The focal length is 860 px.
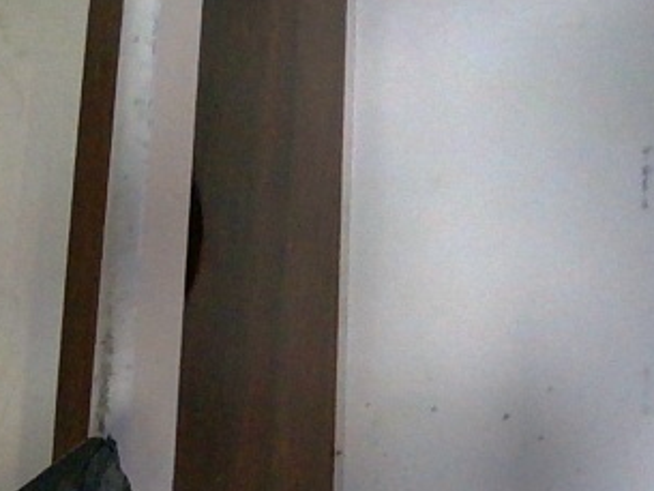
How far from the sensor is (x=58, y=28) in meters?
0.155

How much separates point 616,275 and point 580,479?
6.3 centimetres

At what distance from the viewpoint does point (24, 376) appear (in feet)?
0.463

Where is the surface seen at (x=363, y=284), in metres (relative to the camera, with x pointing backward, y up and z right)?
(-0.292, -0.013, 0.013)

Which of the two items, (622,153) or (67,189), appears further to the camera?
(622,153)

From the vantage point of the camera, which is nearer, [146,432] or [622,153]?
[146,432]

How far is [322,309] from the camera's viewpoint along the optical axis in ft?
0.904

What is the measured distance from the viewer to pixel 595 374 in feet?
0.835

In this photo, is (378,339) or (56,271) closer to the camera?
(56,271)

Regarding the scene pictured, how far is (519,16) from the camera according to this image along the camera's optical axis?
29.3cm

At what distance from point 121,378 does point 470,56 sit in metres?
0.208

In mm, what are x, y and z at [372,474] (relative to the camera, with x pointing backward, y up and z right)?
(-275, -75, 15)

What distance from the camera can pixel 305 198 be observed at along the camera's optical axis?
26.7 cm

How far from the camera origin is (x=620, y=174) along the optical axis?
267mm

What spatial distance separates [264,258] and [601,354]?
10.7 cm

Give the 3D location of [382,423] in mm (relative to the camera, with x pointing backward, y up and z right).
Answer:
(-277, -59, 18)

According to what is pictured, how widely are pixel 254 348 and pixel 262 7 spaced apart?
0.307 feet

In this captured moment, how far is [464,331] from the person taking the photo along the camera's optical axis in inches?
10.79

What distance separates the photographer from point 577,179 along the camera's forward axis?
0.891ft

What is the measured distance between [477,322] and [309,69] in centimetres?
9.7

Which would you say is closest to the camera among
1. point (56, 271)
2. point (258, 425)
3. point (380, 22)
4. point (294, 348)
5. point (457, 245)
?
point (56, 271)

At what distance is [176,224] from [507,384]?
0.159m

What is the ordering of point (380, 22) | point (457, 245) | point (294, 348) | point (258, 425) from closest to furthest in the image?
point (258, 425)
point (294, 348)
point (457, 245)
point (380, 22)
